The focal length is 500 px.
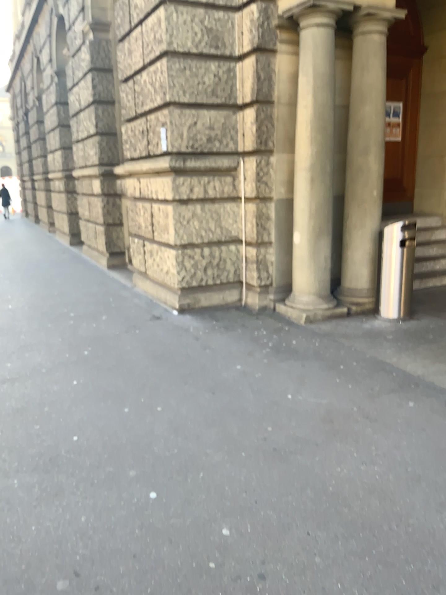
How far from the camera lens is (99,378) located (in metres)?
3.96

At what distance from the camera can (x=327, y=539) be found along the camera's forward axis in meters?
2.18

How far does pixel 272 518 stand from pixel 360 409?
4.26 ft

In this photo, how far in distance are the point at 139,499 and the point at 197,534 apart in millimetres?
389

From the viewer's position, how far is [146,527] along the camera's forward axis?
226 centimetres

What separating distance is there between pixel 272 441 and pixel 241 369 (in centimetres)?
117

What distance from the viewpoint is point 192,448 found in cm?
292

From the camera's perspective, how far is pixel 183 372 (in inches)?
161

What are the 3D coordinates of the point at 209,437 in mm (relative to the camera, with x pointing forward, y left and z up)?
(3053, 79, -895)

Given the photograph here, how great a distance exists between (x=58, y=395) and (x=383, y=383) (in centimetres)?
243

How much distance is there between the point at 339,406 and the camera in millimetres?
3418

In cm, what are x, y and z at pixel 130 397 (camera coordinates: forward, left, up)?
(362, 67, -77)

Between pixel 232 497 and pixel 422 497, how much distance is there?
93 cm

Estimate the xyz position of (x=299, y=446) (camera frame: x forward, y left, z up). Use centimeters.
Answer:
(293, -46, -91)

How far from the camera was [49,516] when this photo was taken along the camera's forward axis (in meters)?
2.35

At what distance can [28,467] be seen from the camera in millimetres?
2762

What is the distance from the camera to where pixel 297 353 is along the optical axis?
4457 mm
